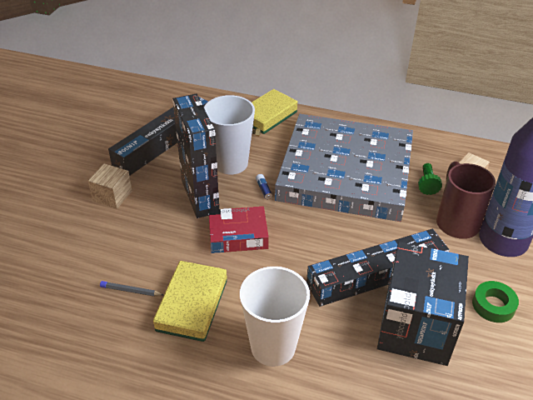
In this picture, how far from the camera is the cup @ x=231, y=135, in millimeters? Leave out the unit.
1033

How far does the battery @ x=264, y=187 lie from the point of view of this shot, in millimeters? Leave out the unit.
1061

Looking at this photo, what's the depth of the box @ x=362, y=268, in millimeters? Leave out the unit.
901

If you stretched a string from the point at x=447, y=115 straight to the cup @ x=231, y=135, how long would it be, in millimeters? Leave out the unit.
1805

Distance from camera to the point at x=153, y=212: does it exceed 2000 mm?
No

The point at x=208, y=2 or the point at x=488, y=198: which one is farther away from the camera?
point at x=208, y=2

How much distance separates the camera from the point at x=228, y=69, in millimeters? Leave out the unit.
2869

